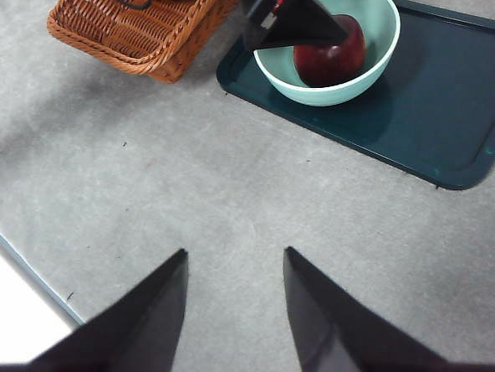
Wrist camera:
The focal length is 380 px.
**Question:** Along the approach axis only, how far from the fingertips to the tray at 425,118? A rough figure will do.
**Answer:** 21 cm

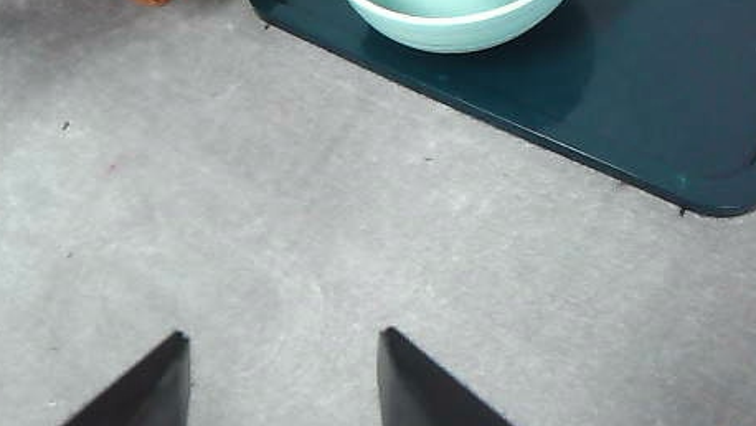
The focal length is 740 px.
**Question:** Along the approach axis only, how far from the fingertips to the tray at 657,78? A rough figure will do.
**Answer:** 21 cm

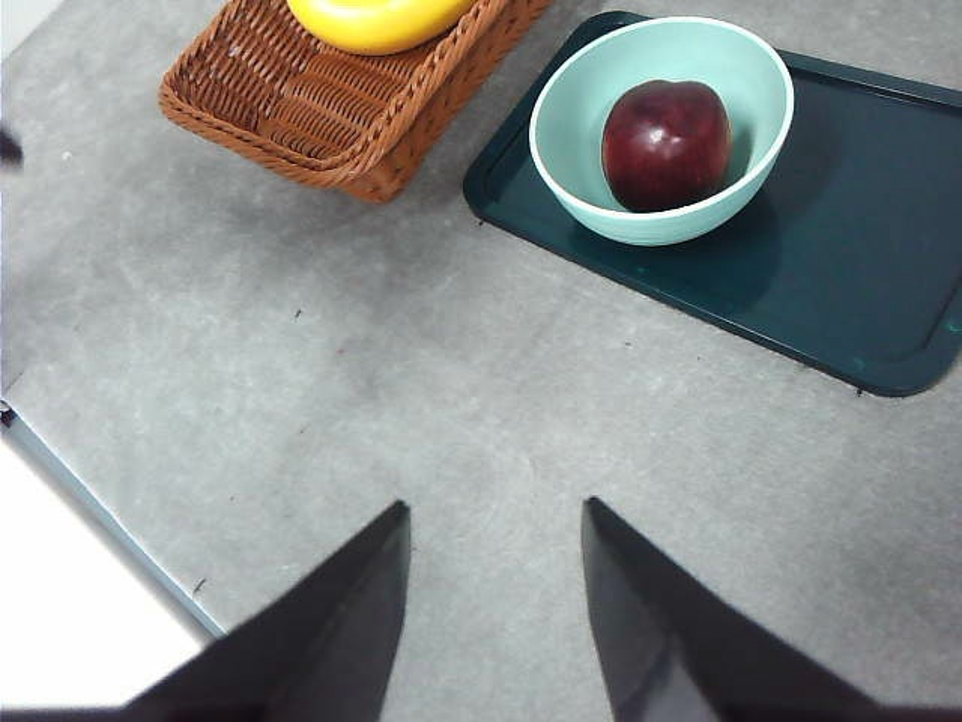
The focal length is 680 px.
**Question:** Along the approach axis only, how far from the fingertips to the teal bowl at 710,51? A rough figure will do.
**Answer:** 27 cm

